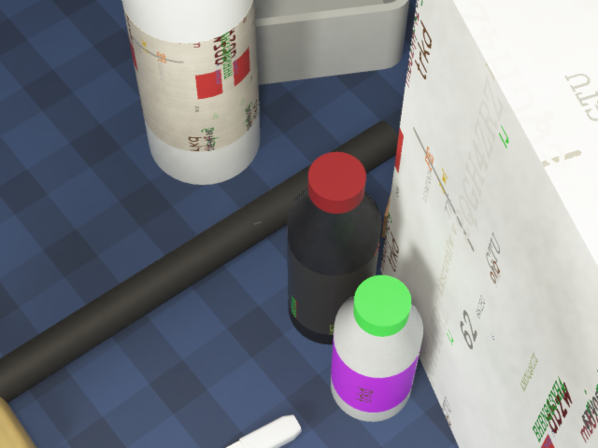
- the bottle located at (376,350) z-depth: 650 mm
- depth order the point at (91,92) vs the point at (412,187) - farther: the point at (91,92)
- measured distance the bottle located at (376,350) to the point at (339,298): 54 mm
